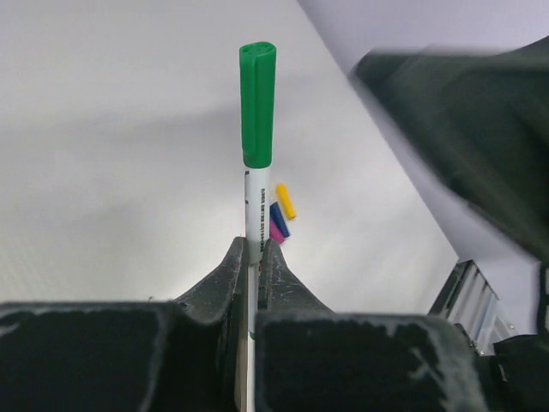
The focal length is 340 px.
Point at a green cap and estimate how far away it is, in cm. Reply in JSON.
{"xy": [258, 56], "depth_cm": 10.4}
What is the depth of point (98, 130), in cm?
29.3
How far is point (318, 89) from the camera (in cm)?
57.3
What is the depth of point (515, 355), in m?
0.374
